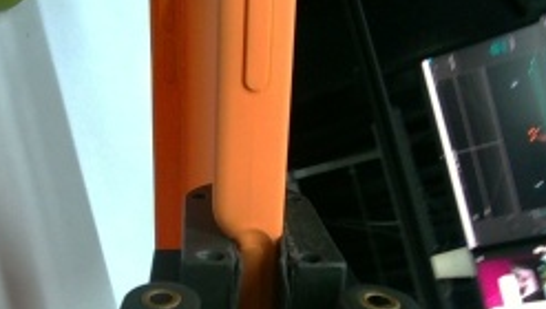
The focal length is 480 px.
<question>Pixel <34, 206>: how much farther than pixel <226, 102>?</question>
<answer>86 mm, approximately.</answer>
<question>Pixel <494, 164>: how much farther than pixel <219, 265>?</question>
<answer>1109 mm, approximately.</answer>
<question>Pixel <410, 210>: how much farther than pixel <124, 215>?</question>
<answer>800 mm, approximately.</answer>
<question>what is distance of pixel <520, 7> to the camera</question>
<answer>Pixel <520, 7> sits about 1132 mm away.</answer>
